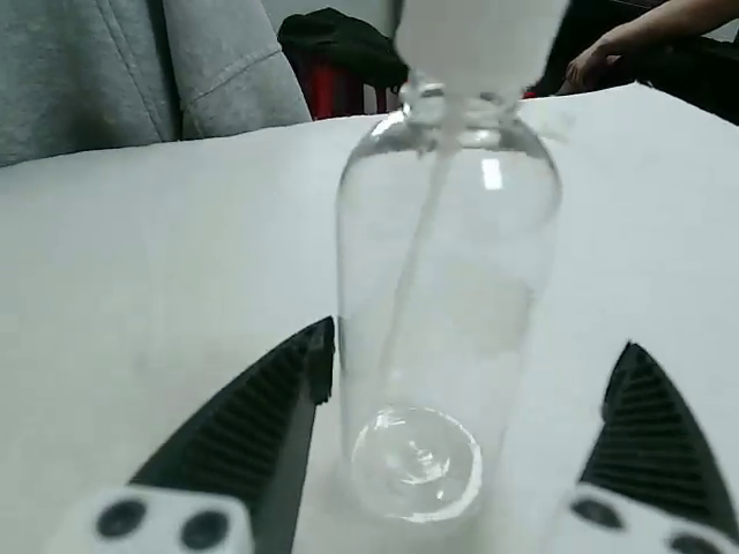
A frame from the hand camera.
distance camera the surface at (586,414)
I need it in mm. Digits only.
176
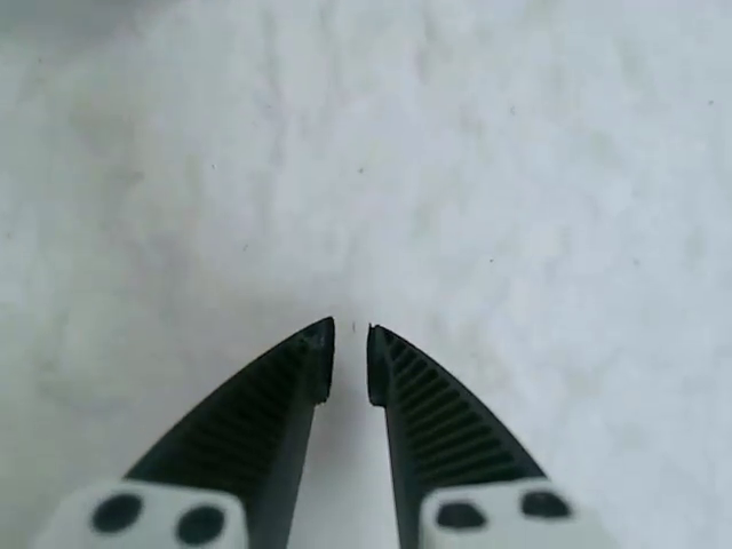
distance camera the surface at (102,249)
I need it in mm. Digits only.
158
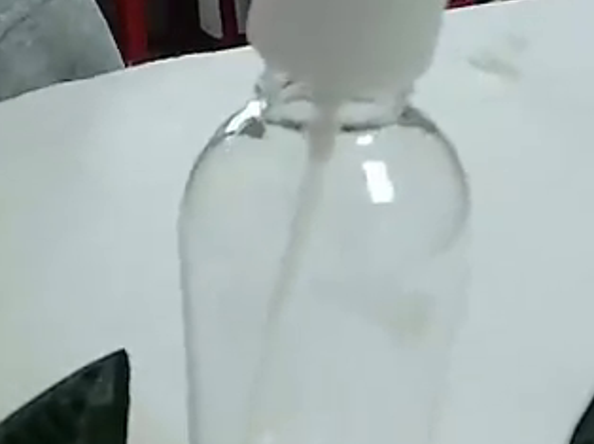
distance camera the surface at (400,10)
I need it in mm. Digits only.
99
